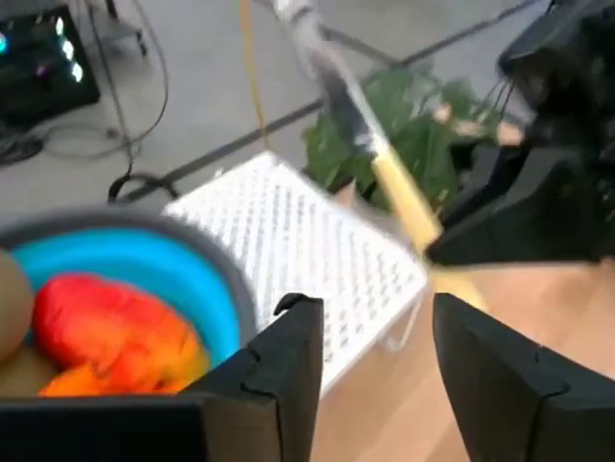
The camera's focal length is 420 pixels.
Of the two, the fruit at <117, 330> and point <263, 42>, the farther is point <263, 42>.
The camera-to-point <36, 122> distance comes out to 2.20 m.
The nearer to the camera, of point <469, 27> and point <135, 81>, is point <135, 81>.
